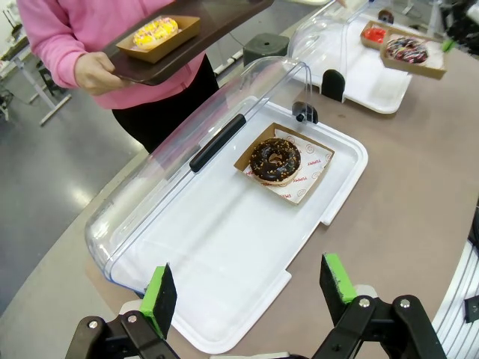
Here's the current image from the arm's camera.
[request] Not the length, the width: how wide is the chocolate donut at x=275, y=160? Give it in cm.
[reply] 8.9 cm.
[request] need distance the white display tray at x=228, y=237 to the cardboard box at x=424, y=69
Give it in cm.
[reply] 49.0 cm.
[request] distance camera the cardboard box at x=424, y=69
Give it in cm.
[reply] 40.0 cm.
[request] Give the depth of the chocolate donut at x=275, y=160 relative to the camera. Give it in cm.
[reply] 49.3 cm.
